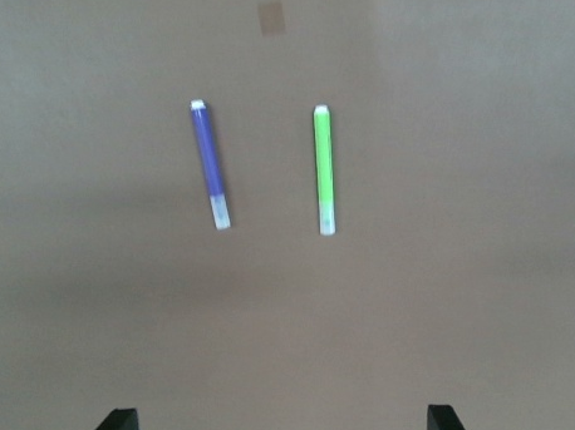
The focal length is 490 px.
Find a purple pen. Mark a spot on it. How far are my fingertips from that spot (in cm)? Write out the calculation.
Where the fingertips would meet: at (286, 416), depth: about 16.4 cm
Purple pen: at (200, 113), depth: about 48.8 cm
Ahead = object depth - fingertip depth = 48.8 - 16.4 = 32.4 cm
Right of the fingertips: about -10.7 cm
Down from the fingertips: about -18.2 cm
Straight-line distance = sqrt(ahead^2 + right^2 + down^2) = sqrt(32.4^2 + (-10.7)^2 + (-18.2)^2) = 38.7 cm
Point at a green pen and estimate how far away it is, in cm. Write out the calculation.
Location: (322, 127)
Opposite edges: (321, 105), (327, 234)
Apparent size = sqrt((327 - 321)^2 + (234 - 105)^2) = 129 px
Real size: about 13.5 cm
Depth = focal length * real size / apparent size = 490 * 13.5 / 129 = 51.3 cm
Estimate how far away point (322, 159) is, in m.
0.50
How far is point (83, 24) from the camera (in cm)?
47.3
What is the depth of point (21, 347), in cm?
56.1
